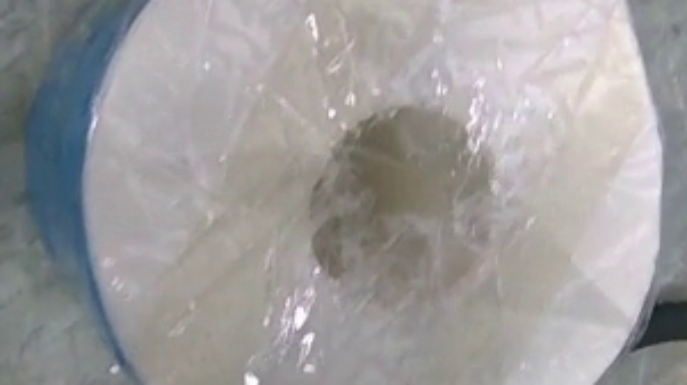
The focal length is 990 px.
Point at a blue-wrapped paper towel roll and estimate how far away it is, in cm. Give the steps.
Location: (348, 135)
Edges: (114, 350), (631, 24)
Size in the image = sqrt((631 - 114)^2 + (350 - 24)^2) = 611 px
Physical size ≈ 10.8 cm
Depth = focal length * physical size / size in the image = 990 * 10.8 / 611 = 17.5 cm
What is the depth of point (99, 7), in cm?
24.6
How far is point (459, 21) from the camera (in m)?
0.16
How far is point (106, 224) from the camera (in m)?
0.16
